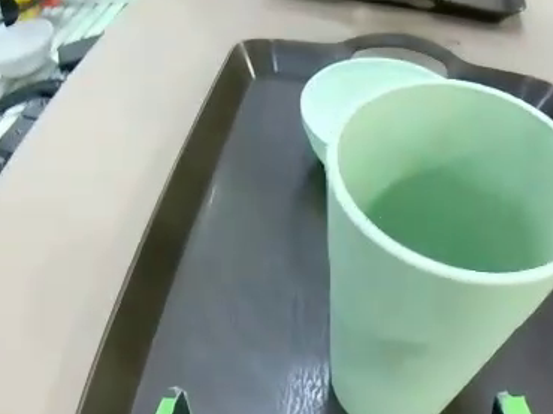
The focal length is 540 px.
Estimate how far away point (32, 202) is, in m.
0.356
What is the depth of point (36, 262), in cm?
32.5
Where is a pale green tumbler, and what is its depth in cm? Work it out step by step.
Pixel: (467, 198)
Edges: (330, 336), (536, 111)
Apparent size = sqrt((536 - 330)^2 + (336 - 111)^2) = 305 px
True size ≈ 11.7 cm
Depth = focal length * true size / apparent size = 540 * 11.7 / 305 = 20.7 cm
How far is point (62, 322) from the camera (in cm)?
30.1
